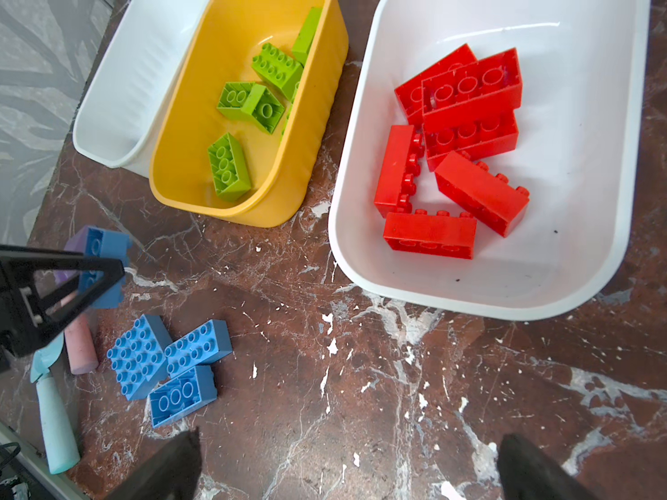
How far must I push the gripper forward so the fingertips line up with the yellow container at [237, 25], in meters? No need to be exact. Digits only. 0.37
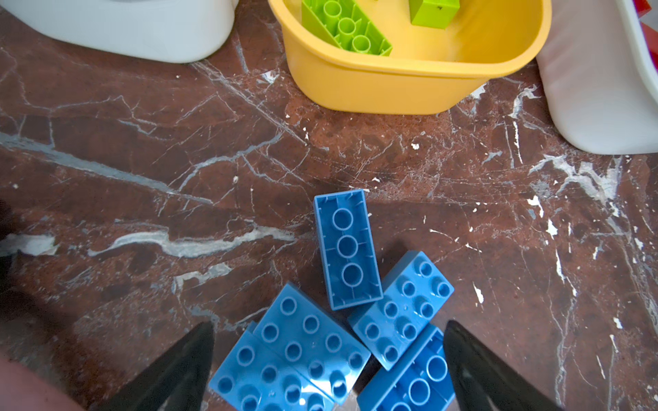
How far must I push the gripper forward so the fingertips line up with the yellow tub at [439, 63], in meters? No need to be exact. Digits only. 0.07
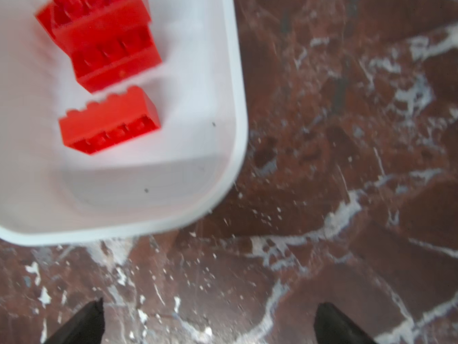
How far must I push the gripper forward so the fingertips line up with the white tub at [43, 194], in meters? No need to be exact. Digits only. 0.08
